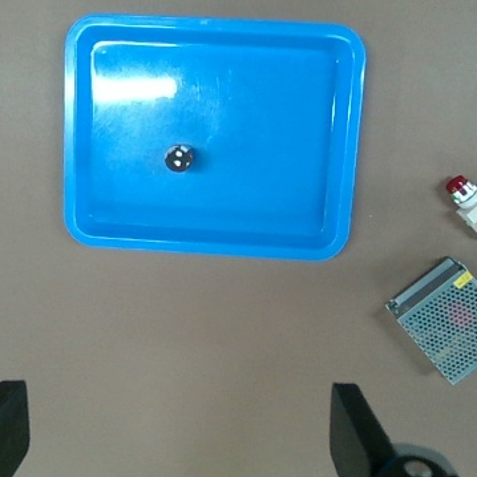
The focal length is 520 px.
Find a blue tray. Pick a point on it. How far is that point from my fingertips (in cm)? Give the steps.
Where the fingertips would meet: pixel (179, 411), depth ~ 16.4 cm
Blue tray: pixel (211, 128), depth ~ 60.9 cm
Forward = object depth - fingertip depth = 60.9 - 16.4 = 44.5 cm
Right of the fingertips ~ 1.1 cm
Down from the fingertips ~ -16.7 cm
Total distance = sqrt(forward**2 + right**2 + down**2) = sqrt(44.5**2 + 1.1**2 + (-16.7)**2) = 47.5 cm
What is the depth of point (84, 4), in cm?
59.0
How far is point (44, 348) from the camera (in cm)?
66.6
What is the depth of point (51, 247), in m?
0.642
